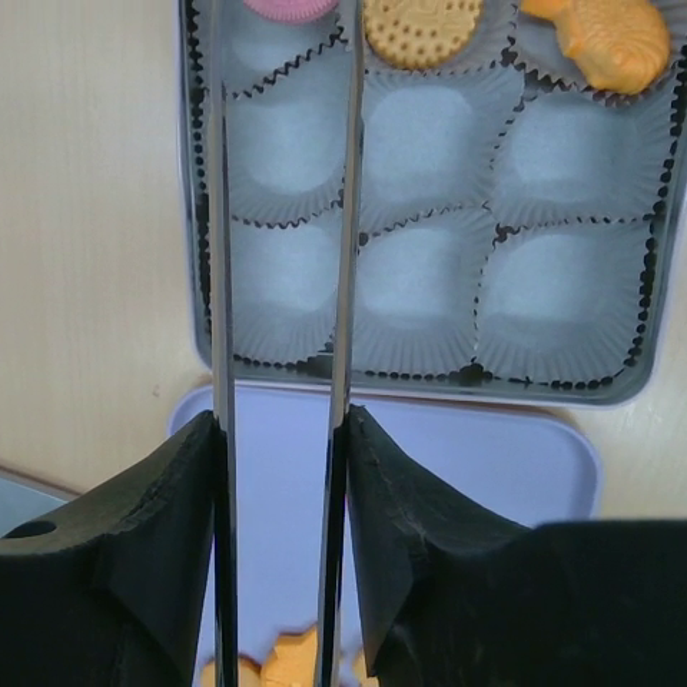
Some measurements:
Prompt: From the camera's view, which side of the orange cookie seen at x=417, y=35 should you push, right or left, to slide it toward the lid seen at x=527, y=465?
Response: left

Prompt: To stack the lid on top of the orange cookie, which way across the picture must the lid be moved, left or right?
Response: left

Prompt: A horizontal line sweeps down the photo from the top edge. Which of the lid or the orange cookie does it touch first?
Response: the orange cookie

